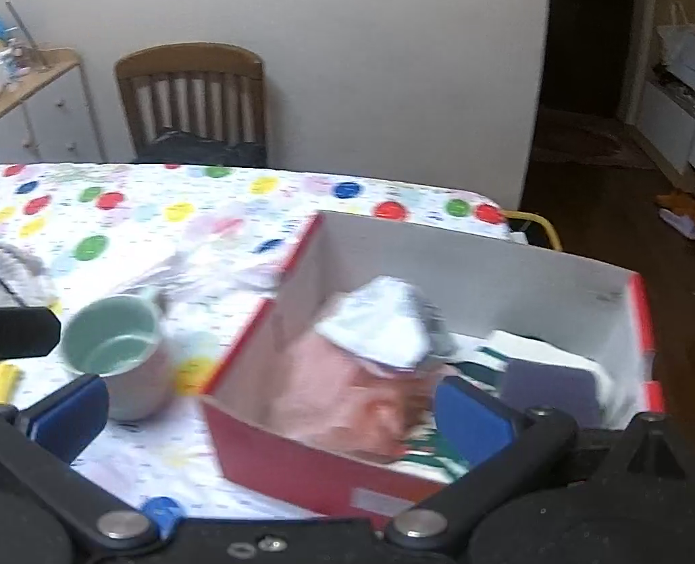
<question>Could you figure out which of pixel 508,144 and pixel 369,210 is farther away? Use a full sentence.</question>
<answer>Between pixel 508,144 and pixel 369,210, the greater distance from the camera belongs to pixel 508,144.</answer>
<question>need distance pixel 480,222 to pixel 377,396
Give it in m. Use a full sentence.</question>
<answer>Pixel 480,222 and pixel 377,396 are 0.342m apart.</answer>
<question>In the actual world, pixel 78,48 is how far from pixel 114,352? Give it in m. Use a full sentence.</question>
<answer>The estimated distance from pixel 114,352 to pixel 78,48 is 1.191m.</answer>
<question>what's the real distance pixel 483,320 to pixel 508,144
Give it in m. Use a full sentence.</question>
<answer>Pixel 483,320 and pixel 508,144 are 1.037m apart.</answer>
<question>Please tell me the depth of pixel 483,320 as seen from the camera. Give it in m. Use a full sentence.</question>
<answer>Relative to the camera, pixel 483,320 sits at a depth of 0.431m.</answer>
